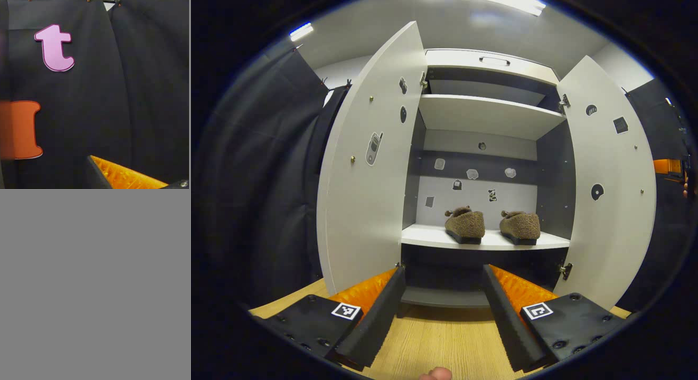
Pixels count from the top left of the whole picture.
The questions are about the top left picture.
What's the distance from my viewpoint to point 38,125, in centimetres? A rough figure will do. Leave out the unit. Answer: 74
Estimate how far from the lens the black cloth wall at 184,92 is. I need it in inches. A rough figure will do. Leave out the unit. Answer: 29
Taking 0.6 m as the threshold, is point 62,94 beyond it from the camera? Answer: Yep
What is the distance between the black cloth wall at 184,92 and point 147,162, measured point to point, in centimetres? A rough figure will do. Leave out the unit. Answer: 41
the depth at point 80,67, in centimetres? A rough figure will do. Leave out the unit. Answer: 86
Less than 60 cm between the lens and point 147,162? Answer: Nope
